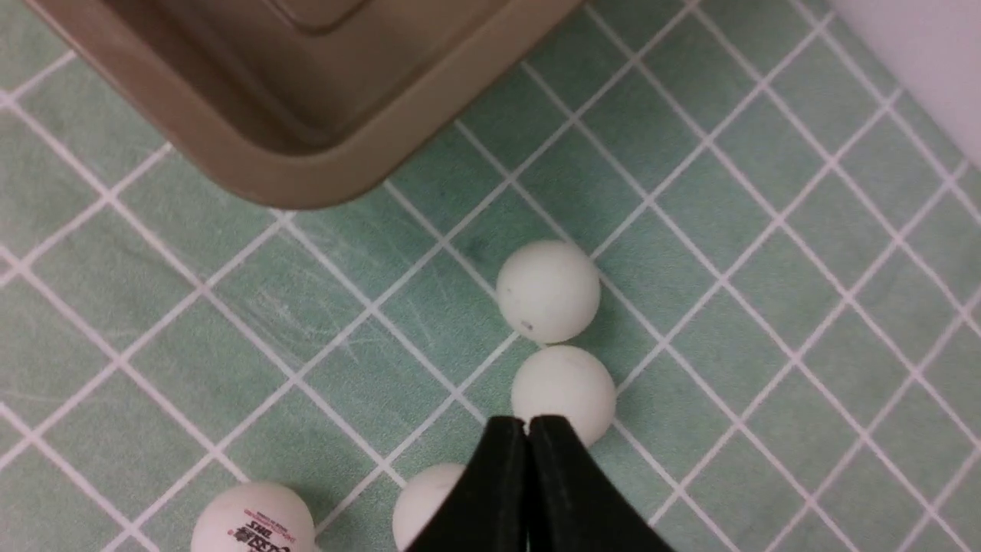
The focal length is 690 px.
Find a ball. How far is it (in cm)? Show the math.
Pixel: (549, 277)
Endpoints: (497, 292), (600, 292)
Size in the image = 600 - 497 = 103 px
Real size ~ 3.9 cm
Distance = focal length * real size / size in the image = 690 * 3.9 / 103 = 26.1 cm
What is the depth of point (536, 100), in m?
0.294
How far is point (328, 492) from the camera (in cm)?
26.8
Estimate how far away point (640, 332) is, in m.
0.297
